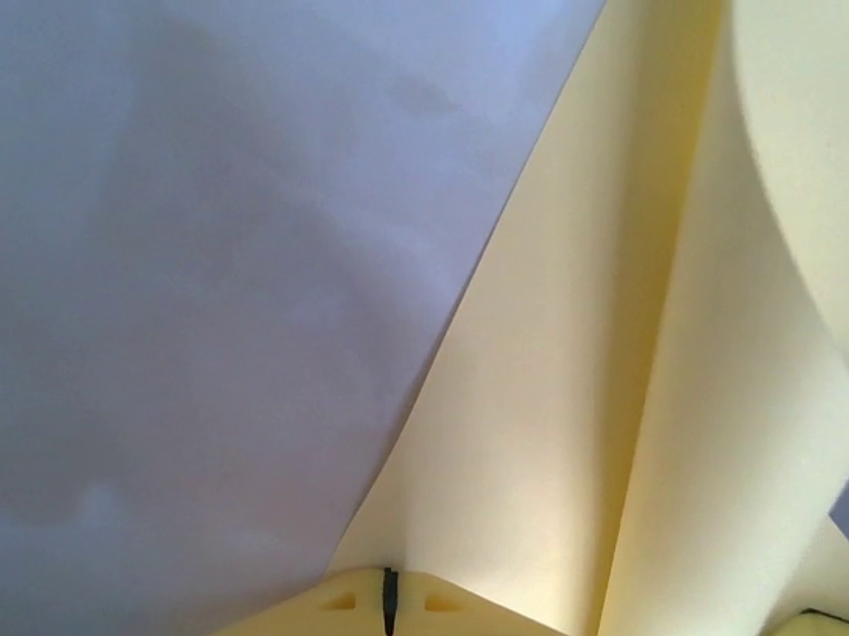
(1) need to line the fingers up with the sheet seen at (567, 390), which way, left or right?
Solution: Right!
